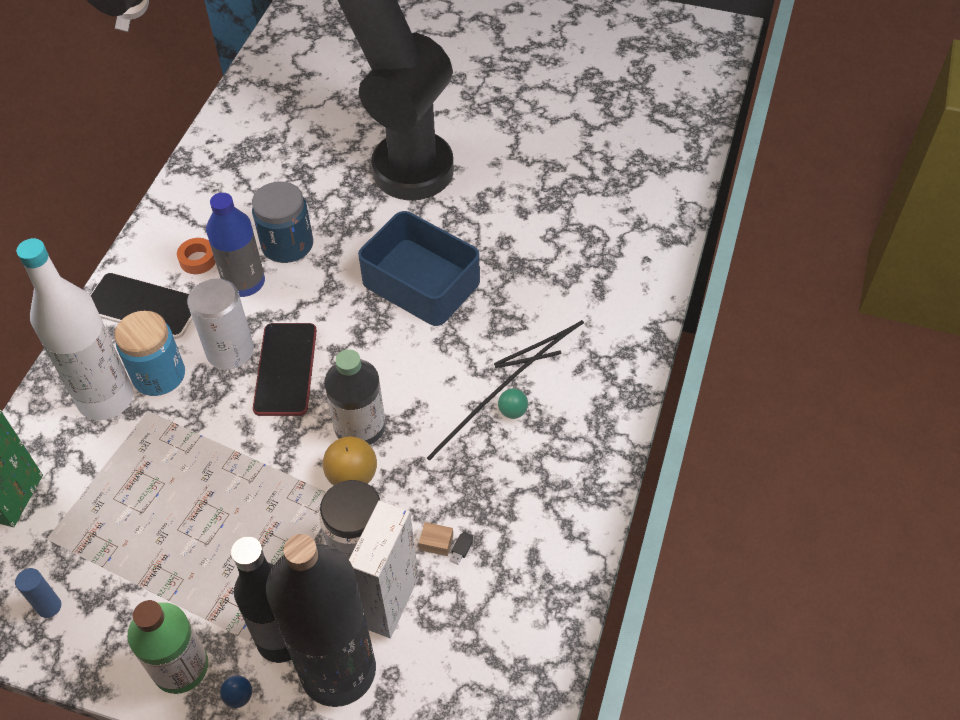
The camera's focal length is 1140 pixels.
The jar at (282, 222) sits 1.6 metres from the camera.
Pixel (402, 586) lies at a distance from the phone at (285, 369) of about 0.4 metres.
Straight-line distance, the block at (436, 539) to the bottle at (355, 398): 0.2 metres.
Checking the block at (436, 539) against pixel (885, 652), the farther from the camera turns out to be pixel (885, 652).
